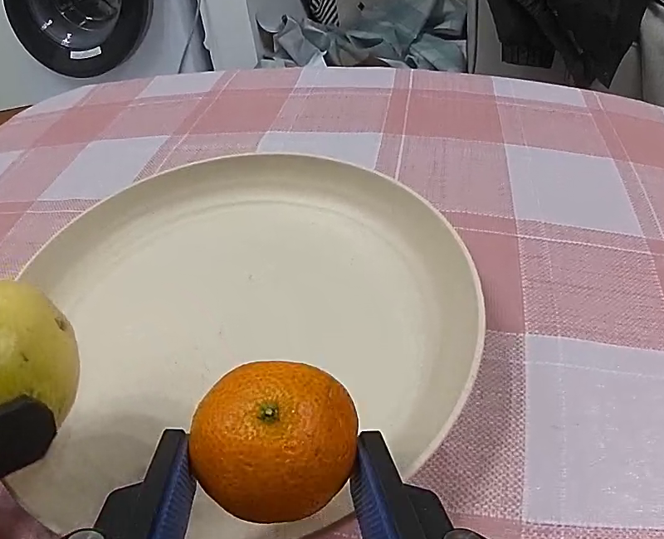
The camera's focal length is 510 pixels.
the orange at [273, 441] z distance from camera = 100 millimeters
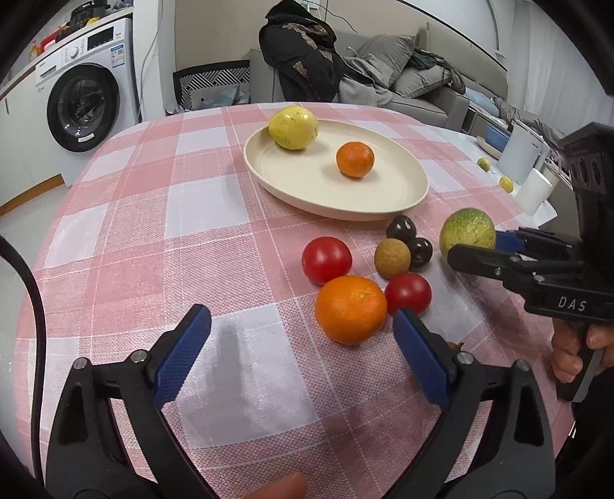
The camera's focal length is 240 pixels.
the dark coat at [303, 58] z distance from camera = 687 millimeters
